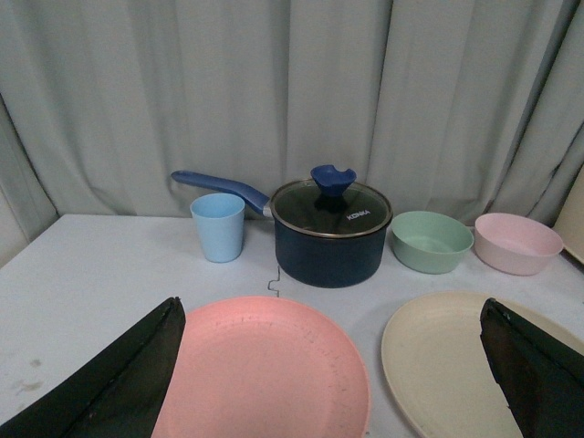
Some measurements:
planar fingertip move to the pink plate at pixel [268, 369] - 3.3 centimetres to the left / 25.7 centimetres down
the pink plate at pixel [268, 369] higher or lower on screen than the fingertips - Lower
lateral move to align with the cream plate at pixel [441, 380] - 14.6 centimetres to the right
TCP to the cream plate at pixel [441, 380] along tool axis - 16.5 centimetres
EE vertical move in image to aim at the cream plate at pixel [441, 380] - Down
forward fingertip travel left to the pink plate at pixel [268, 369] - 18.0 centimetres
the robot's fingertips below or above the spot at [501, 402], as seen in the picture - Above
